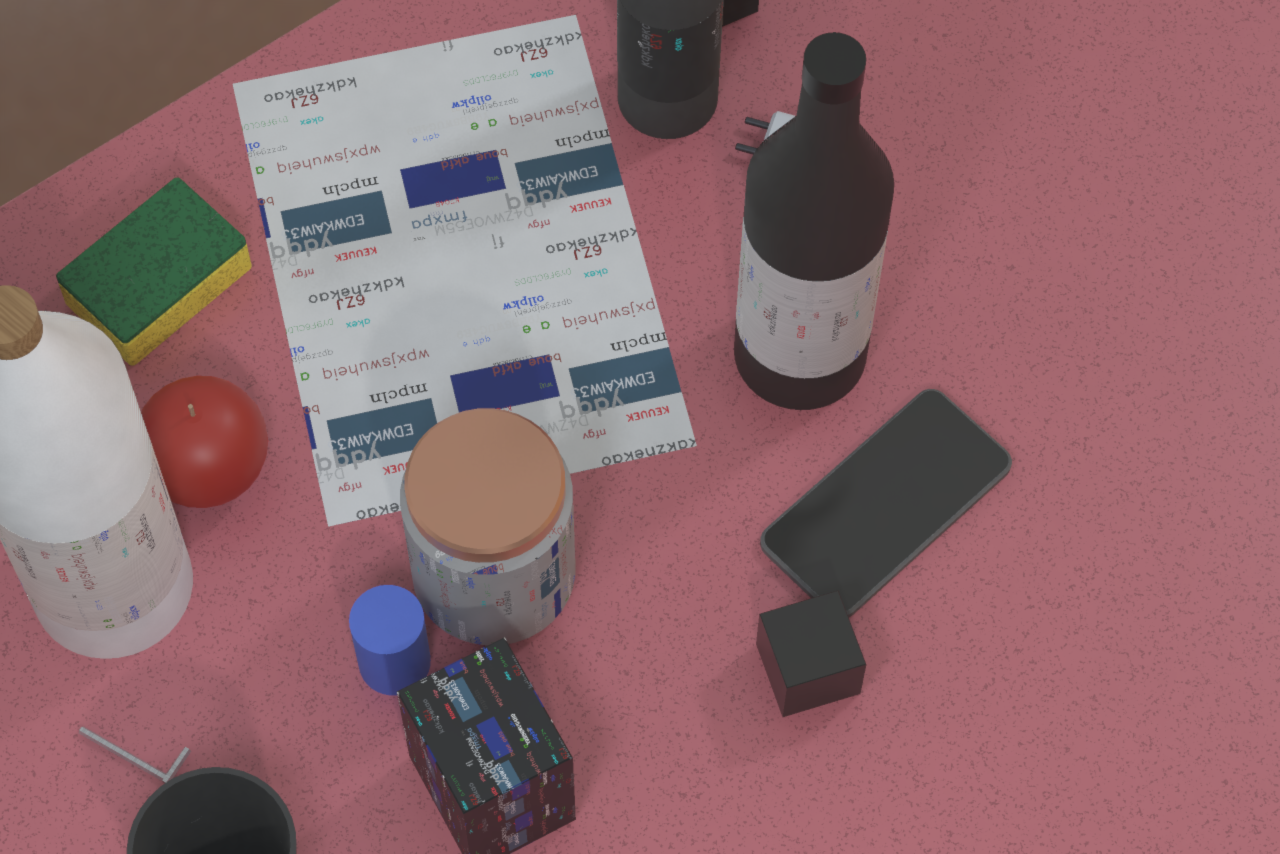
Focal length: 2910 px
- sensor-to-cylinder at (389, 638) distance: 1.51m
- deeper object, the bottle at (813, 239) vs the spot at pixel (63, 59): the spot at pixel (63, 59)
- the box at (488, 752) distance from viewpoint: 1.45m
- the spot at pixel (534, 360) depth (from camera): 1.65m
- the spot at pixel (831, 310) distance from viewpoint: 1.54m
